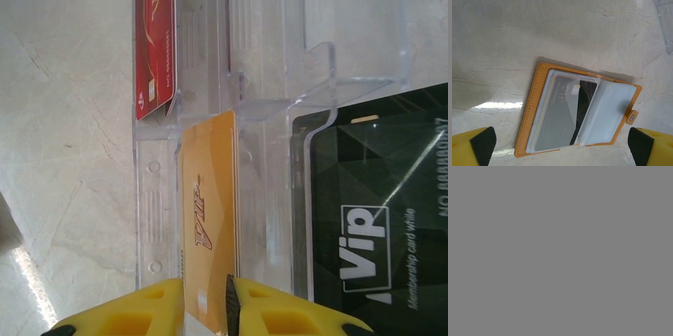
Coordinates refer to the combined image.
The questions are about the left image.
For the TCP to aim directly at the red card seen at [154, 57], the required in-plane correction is 0.027 meters to the left and 0.063 meters up.
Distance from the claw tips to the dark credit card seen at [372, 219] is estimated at 0.058 meters.
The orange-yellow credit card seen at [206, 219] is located 0.039 meters from the end effector's fingertips.
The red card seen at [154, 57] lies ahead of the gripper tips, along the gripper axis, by 0.100 meters.
